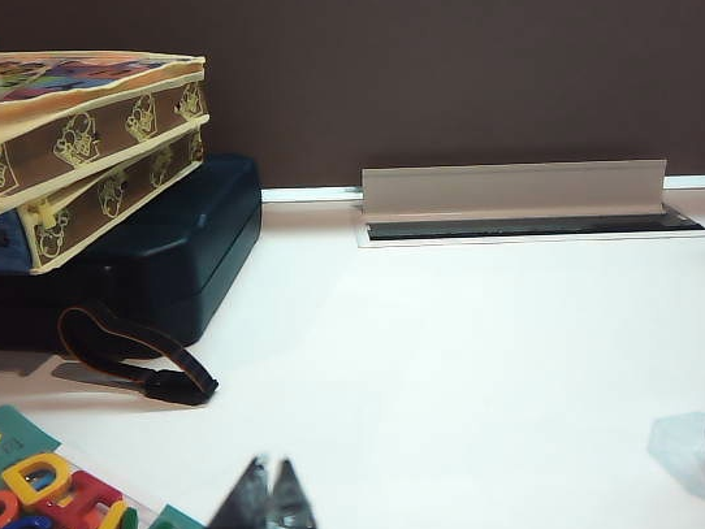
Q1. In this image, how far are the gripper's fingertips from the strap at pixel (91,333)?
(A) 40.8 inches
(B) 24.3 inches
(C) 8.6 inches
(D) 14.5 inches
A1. (D)

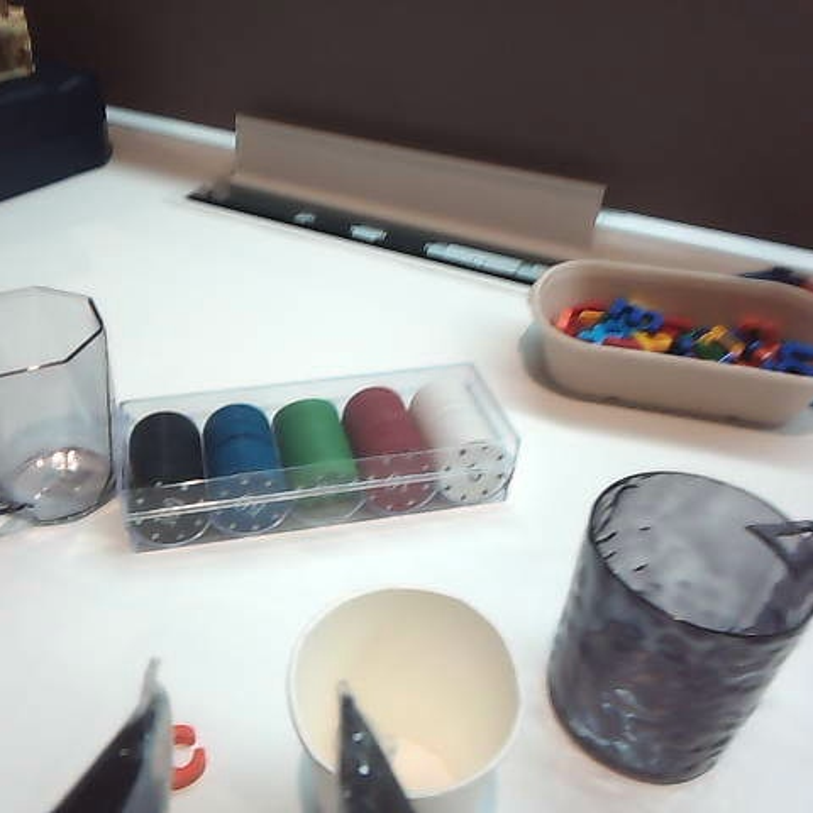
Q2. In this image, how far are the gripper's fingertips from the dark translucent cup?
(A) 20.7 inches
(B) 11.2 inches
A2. (B)

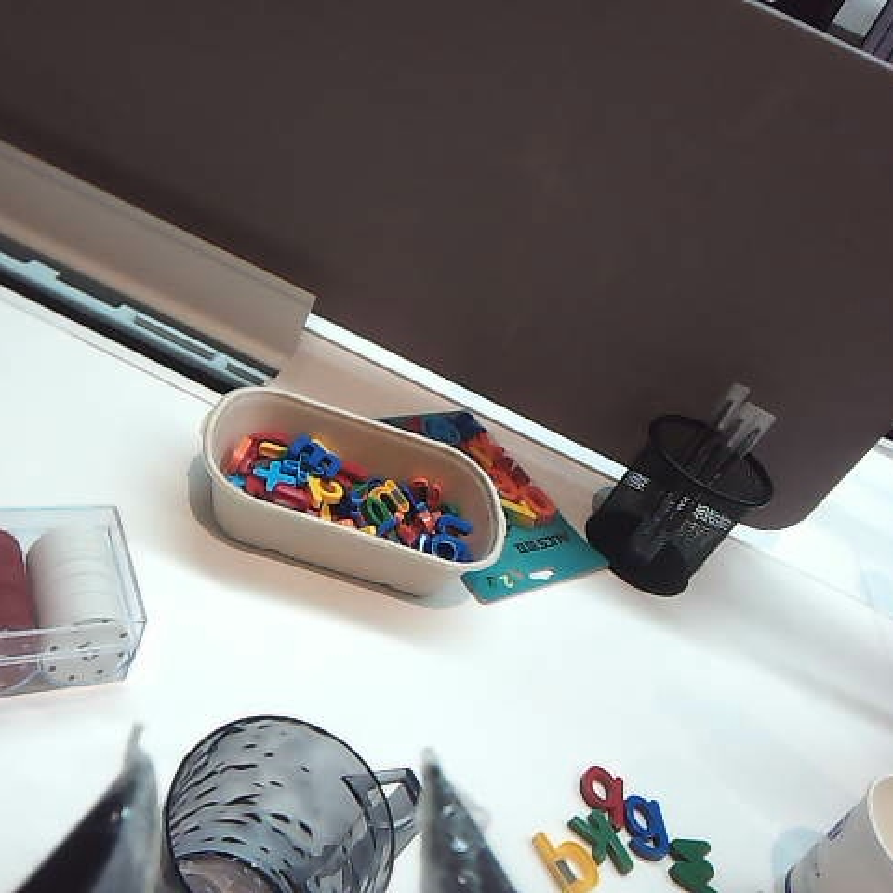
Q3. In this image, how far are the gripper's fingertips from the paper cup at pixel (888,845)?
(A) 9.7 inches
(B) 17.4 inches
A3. (B)

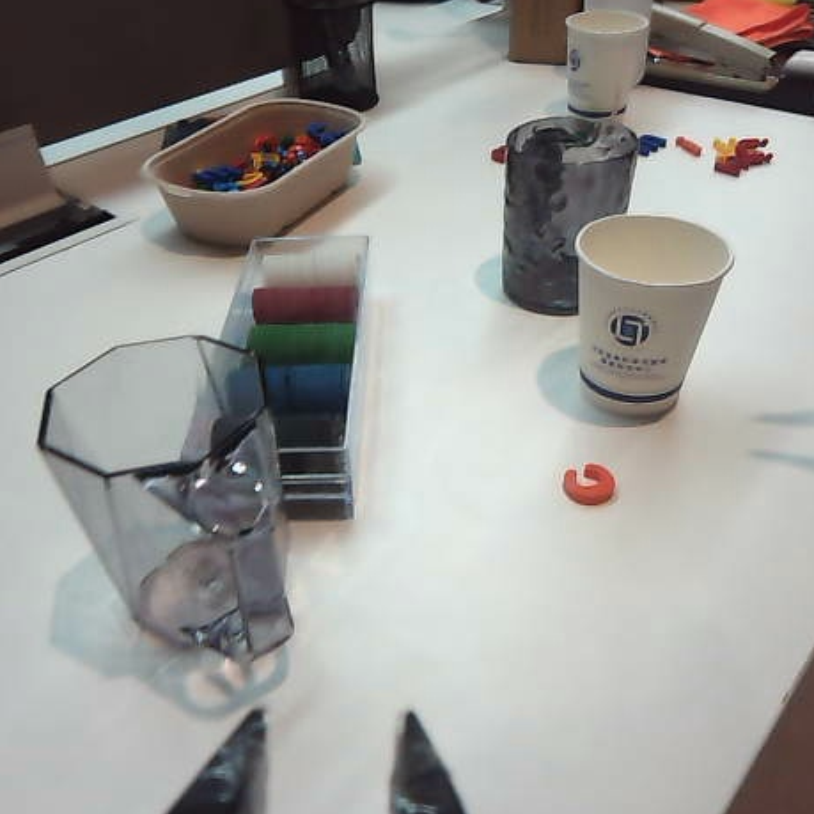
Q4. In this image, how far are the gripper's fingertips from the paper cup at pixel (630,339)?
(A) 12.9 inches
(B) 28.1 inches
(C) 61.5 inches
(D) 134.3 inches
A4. (A)

